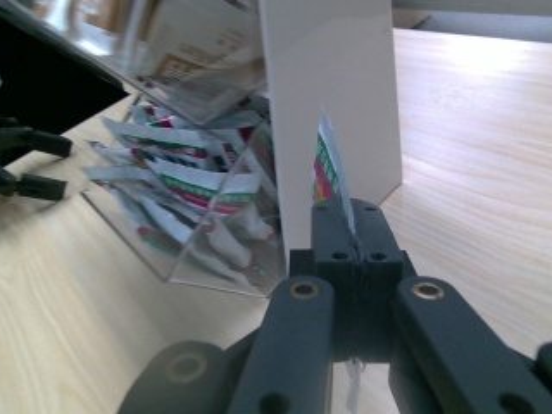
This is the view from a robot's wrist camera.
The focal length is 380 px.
farther object (the spot at <535, 323> | the spot at <380, 123>): spot at <380, 123>
depth at the spot at <364, 278> (cm): 7.9
distance from camera to the spot at <357, 145> (cm): 23.6
depth order the spot at <152, 78> vs the spot at <19, 382> - farther: spot at <19, 382>
the spot at <257, 254> camera range (cm): 23.2
est. distance the spot at <357, 145> to the spot at <364, 278> (cm): 17.0
d(the spot at <380, 123>, the spot at <535, 323>) (cm): 14.8
